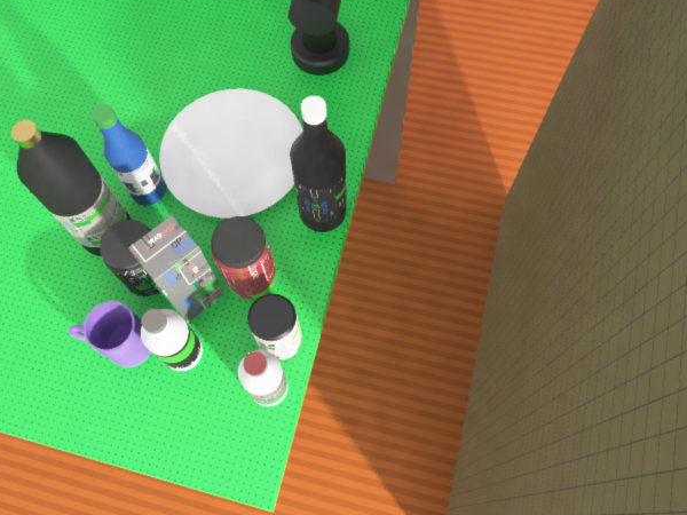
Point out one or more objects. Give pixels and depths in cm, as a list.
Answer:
- bottle [262, 378]: 88.4 cm
- box [178, 268]: 88.3 cm
- plate [230, 152]: 114.8 cm

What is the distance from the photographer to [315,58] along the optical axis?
3.860ft

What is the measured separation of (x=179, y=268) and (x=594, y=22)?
35.81 inches

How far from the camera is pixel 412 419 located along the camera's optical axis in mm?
1892

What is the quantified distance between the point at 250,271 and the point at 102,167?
15.02 inches

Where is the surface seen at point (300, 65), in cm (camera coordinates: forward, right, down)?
(119.5, -7.5, -33.3)

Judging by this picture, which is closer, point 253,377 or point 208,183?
point 253,377

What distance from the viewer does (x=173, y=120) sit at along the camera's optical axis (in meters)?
1.159

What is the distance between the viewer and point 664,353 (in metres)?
0.625

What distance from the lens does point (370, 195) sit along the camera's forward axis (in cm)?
213.1

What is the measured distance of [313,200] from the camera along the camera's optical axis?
994mm

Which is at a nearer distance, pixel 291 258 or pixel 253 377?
pixel 253 377

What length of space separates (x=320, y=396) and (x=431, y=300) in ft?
1.372

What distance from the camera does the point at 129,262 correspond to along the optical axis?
95.2 centimetres

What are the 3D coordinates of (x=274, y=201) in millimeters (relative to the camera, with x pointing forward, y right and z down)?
(1103, -111, -89)

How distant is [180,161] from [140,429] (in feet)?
1.418

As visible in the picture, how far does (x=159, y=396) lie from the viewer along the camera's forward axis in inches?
39.74
